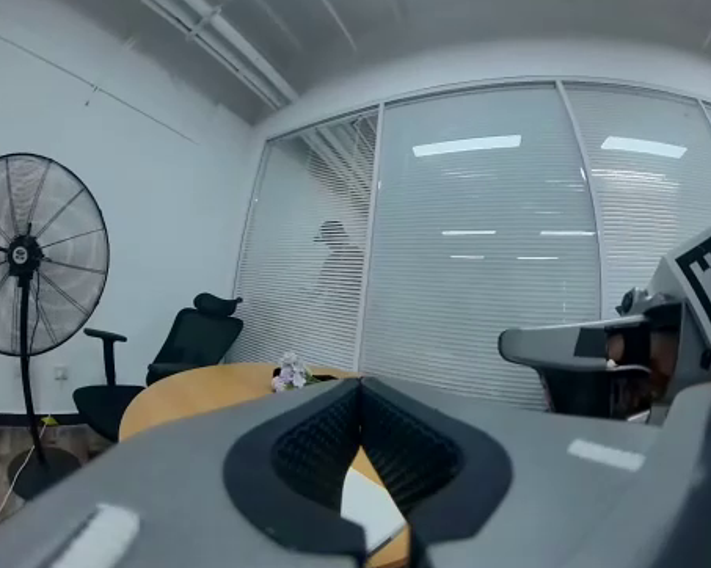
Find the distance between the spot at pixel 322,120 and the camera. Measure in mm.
1550 millimeters, roughly.
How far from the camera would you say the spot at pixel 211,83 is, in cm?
About 147.7 centimeters.
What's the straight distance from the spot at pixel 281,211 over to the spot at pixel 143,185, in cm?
Close to 101.9 centimeters.
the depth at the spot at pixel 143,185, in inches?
Roughly 47.9 inches from the viewpoint.
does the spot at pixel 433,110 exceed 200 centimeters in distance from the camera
No
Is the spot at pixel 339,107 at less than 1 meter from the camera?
No
